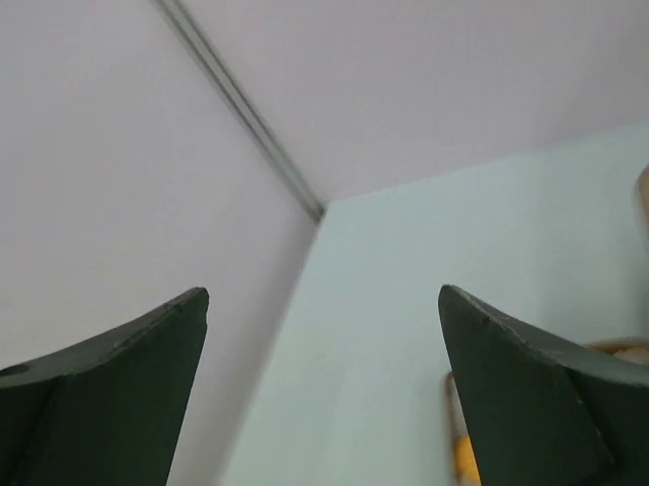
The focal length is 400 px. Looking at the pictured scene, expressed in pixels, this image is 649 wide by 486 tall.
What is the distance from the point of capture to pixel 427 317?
520 mm

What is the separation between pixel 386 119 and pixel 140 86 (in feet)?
1.27

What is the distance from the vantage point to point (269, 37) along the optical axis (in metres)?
0.61

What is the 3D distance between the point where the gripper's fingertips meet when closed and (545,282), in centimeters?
41.4

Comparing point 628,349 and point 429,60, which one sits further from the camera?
point 429,60

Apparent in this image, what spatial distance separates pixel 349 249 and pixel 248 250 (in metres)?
0.18

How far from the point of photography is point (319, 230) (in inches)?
30.94

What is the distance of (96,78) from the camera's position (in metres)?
0.53

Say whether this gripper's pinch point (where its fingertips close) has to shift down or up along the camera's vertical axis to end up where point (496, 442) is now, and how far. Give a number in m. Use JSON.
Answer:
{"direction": "down", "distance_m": 0.033}

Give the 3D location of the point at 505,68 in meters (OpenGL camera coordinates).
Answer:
(0.254, 0.255, -0.562)

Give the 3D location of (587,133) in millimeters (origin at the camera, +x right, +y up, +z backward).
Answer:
(392, 171, -591)

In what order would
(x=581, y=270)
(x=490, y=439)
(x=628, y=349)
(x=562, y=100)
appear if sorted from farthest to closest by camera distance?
(x=562, y=100), (x=581, y=270), (x=628, y=349), (x=490, y=439)

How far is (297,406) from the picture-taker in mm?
527

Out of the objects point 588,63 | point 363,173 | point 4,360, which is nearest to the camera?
point 4,360

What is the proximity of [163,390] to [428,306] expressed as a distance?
0.46 m

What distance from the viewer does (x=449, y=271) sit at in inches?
21.74

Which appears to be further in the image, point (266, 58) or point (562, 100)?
point (266, 58)

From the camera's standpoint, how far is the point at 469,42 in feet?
1.79

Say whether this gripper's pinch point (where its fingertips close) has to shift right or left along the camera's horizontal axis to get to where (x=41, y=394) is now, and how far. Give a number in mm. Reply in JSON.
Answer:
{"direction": "left", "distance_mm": 44}

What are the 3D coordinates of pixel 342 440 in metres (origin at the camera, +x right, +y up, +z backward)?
(0.017, -0.229, -0.463)

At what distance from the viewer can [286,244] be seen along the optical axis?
2.636ft

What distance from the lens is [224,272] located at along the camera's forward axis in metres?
0.66

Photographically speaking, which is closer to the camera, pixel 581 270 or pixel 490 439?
pixel 490 439

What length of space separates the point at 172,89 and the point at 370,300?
0.46 meters

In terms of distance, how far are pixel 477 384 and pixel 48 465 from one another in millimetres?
101

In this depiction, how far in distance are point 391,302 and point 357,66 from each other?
36.4cm

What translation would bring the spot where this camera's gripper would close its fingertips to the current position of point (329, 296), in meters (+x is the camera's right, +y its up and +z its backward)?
(0.004, -0.063, -0.493)
